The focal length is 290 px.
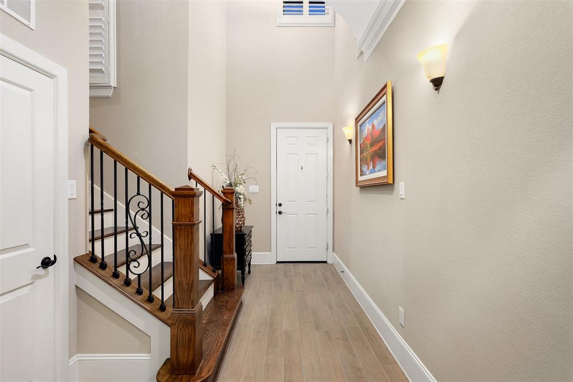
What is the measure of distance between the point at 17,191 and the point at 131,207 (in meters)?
1.54

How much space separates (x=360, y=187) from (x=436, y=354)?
1889 mm

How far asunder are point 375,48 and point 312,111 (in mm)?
2247

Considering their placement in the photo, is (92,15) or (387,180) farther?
(92,15)

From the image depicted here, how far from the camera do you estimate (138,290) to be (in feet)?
6.11

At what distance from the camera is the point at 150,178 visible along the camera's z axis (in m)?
1.83

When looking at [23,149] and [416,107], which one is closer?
[23,149]

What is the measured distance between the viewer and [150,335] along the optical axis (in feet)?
6.02

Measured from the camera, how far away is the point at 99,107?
9.56 ft

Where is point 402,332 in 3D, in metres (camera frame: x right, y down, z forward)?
(0.81, 0.99, 2.01)

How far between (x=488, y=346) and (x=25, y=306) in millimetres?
2219

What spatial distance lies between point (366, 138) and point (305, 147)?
6.81 feet

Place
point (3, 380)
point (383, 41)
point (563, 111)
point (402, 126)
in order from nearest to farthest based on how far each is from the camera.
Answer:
point (563, 111)
point (3, 380)
point (402, 126)
point (383, 41)

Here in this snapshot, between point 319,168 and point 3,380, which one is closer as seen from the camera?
point 3,380

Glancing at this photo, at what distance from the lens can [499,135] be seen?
1.09m

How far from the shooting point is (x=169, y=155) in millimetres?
2906

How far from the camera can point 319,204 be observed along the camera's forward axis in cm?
487

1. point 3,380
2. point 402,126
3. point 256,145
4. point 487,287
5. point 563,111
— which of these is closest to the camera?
point 563,111

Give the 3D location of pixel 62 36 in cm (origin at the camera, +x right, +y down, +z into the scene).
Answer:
(-133, -92, 171)

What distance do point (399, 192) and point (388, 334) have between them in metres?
1.12

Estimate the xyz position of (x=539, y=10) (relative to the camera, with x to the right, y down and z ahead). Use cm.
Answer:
(82, -58, 92)

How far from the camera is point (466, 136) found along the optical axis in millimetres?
1292

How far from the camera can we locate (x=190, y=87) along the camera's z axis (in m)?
3.01
